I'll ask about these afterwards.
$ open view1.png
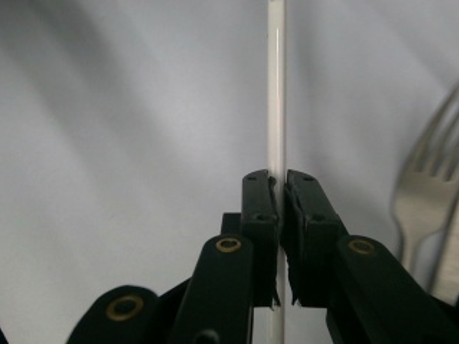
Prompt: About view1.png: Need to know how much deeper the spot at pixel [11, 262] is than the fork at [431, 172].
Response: I'd say 3.5 cm.

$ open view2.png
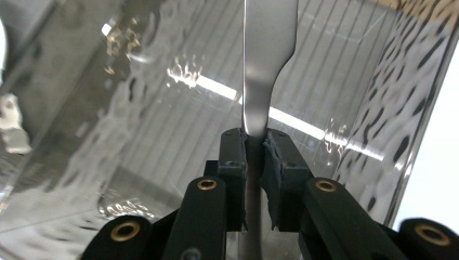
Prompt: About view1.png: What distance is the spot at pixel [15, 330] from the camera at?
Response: 15.3 cm, roughly.

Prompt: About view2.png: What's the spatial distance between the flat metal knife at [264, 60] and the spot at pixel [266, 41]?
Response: Estimated: 0.7 cm.

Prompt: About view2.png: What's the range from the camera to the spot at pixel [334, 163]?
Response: Approximately 17.0 cm.

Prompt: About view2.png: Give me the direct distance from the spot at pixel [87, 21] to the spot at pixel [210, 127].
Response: approx 10.2 cm

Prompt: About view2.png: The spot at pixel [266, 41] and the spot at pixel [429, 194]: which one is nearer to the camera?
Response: The nearer one is the spot at pixel [266, 41].

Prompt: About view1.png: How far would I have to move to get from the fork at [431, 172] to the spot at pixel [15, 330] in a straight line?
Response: Approximately 20.2 cm.

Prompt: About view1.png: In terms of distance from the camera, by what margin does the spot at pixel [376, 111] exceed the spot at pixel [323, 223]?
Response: Depth difference is 6.3 cm.

